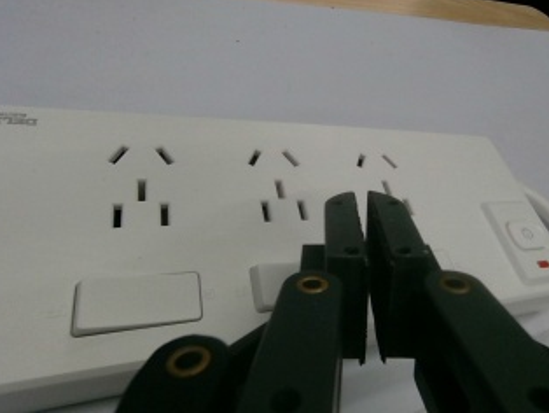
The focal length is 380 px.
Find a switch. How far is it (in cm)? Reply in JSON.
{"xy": [130, 303], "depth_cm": 9.5}
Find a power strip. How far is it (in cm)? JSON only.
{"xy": [135, 219], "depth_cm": 11.0}
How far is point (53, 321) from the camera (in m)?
0.089
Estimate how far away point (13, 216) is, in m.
0.100
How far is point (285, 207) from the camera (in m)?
0.129
